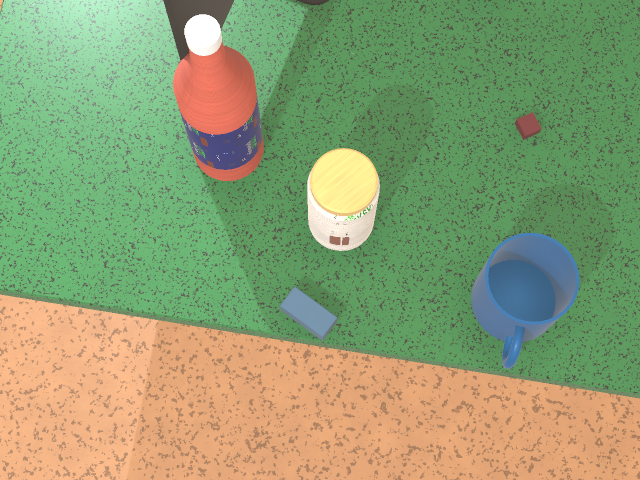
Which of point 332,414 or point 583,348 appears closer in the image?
point 583,348

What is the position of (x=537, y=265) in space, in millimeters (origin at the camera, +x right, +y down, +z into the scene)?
(227, 27, 1237)

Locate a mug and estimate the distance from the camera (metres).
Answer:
[524, 290], 1.237 metres

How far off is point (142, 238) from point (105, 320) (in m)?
0.767

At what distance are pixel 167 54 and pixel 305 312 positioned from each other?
33.2 centimetres

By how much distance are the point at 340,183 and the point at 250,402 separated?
908 mm

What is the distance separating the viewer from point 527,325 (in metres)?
1.131

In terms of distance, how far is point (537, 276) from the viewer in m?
1.241

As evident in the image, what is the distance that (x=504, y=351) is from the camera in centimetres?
119.5

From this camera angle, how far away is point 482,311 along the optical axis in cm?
119.0

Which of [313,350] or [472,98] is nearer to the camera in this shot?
[472,98]

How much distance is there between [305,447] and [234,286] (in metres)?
0.757

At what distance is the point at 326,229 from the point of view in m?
1.175

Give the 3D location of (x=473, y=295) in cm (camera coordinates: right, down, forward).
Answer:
(15.8, 5.7, 122.1)

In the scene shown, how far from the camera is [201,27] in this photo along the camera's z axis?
0.988 metres

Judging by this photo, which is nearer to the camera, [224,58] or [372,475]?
[224,58]

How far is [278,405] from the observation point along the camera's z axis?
195.4 cm

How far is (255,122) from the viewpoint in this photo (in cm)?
116.1
